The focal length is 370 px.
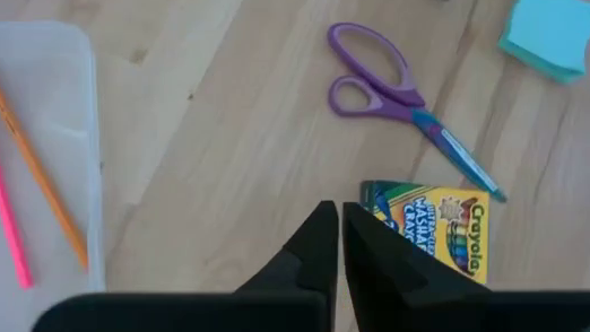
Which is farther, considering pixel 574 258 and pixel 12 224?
pixel 574 258

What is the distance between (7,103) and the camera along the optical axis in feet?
0.885

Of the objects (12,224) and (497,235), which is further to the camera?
(497,235)

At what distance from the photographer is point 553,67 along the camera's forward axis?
315 millimetres

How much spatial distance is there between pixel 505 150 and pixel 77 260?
0.356m

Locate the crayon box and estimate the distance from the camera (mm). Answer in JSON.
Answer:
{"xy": [431, 235], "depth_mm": 275}

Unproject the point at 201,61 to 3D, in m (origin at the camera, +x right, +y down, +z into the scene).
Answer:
(-0.074, -0.083, 0.291)

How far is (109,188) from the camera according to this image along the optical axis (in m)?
0.275

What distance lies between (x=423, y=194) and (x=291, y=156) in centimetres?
10.7

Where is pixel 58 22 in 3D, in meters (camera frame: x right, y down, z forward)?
(-0.180, -0.110, 0.280)

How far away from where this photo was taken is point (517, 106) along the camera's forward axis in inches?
12.72

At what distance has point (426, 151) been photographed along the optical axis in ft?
1.012

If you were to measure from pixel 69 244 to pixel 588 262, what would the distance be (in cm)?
42.9

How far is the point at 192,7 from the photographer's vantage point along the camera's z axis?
0.294 meters

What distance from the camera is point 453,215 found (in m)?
0.280

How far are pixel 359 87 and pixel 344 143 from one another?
49 millimetres

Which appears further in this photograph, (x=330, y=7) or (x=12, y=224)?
(x=330, y=7)

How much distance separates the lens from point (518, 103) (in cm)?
32.4
